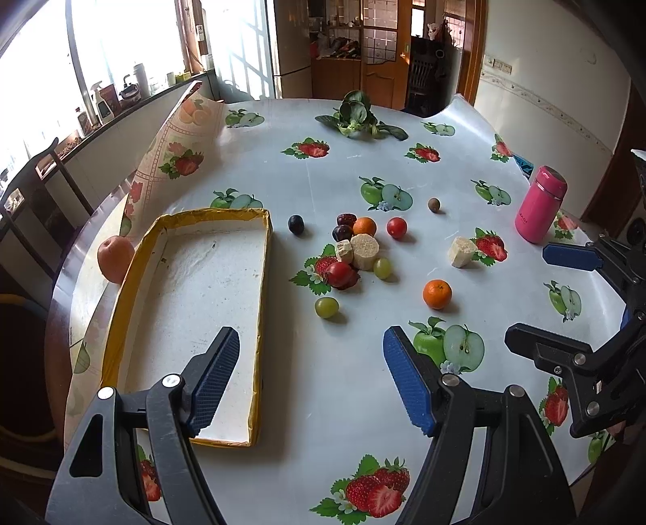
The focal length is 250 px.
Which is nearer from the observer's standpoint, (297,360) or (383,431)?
(383,431)

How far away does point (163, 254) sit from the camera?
0.338 m

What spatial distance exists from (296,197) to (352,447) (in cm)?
35.5

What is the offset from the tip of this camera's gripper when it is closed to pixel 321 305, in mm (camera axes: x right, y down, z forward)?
(11, 9, 137)

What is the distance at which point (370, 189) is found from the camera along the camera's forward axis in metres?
0.401

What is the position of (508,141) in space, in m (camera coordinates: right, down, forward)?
(1.456, -0.906, 1.233)

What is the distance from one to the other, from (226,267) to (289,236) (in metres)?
0.100

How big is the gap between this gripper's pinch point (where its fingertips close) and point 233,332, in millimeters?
42

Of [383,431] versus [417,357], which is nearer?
[417,357]

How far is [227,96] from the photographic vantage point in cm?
144.9

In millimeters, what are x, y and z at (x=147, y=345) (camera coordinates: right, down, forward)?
(-206, 102, 255)

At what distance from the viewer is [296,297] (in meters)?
0.297

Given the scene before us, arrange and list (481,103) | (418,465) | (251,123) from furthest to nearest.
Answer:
1. (481,103)
2. (251,123)
3. (418,465)

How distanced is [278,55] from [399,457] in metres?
1.765

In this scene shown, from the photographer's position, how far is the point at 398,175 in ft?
1.401

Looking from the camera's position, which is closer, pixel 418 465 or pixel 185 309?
pixel 418 465

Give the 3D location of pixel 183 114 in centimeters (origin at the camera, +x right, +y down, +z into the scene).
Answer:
(-27.9, -32.8, 41.9)

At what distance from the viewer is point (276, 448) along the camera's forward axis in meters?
0.190

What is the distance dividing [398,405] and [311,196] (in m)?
0.324

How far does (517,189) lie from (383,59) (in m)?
2.117

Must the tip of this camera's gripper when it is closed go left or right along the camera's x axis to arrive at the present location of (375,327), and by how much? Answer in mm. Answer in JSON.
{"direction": "right", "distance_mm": 72}

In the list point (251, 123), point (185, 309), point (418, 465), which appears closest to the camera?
point (418, 465)

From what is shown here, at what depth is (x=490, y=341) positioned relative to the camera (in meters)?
0.233

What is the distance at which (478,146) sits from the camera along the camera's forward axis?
1.582 ft

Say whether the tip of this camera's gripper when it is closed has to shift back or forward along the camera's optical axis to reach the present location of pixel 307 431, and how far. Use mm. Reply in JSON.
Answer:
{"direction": "forward", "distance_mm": 70}

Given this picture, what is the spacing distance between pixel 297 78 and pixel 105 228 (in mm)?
1630

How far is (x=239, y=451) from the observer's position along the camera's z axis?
187mm
